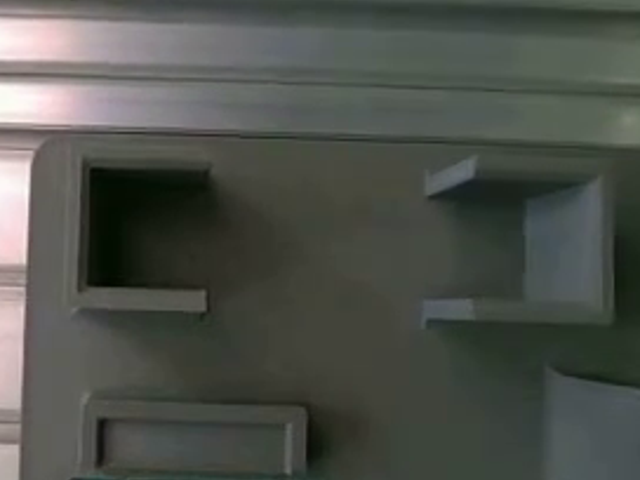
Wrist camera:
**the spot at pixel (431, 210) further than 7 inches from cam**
yes

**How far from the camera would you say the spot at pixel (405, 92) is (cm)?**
27.2 centimetres

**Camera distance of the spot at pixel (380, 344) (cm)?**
25.9 centimetres

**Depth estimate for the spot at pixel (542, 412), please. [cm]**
26.6 centimetres

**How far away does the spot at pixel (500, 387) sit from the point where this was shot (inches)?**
10.4 inches

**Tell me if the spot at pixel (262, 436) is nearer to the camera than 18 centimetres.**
no

